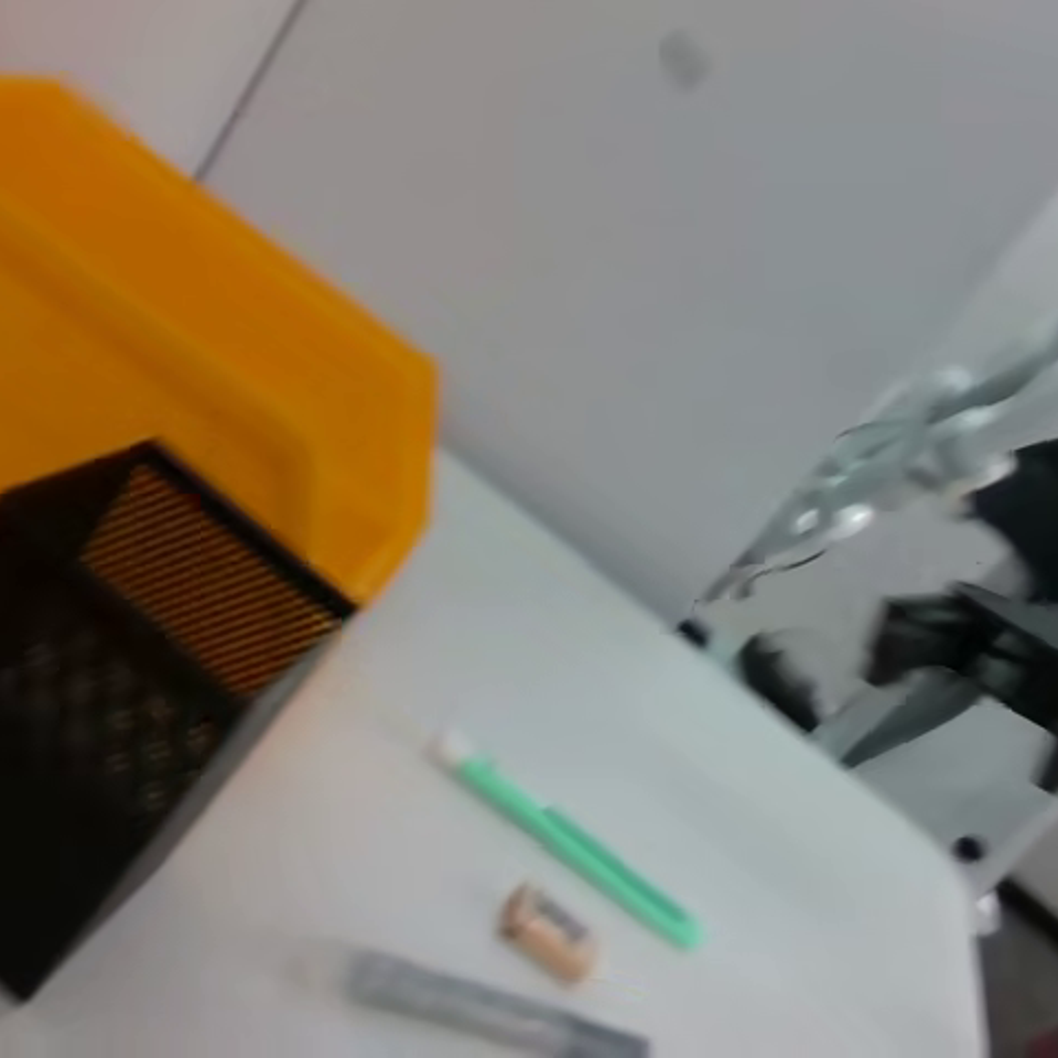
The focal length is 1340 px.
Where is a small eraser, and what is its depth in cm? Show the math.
Location: (538, 926)
Edge pixels: (508, 902), (591, 968)
Span in the image = √((591 − 508)² + (968 − 902)²) = 106 px
Actual span ≈ 3.5 cm
Depth = focal length × actual span ÷ span in the image = 1340 × 3.5 ÷ 106 = 44.2 cm
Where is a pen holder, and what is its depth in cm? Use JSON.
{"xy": [117, 638], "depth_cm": 29.1}
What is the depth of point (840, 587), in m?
2.458
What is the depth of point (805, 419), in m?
0.778
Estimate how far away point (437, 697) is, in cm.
56.4
